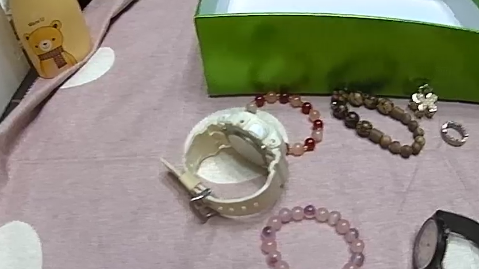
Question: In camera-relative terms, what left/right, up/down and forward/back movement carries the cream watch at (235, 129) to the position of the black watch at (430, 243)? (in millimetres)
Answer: 111 millimetres to the right, then 66 millimetres down, then 24 millimetres back

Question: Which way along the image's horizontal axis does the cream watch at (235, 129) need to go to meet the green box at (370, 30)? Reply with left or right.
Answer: Right

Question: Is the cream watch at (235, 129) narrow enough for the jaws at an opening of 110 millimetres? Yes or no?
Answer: Yes

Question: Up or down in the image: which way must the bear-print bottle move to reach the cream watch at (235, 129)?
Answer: Down

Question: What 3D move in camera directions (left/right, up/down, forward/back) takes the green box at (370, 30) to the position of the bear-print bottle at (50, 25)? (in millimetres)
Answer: 279 millimetres to the left, then 44 millimetres up, then 26 millimetres forward

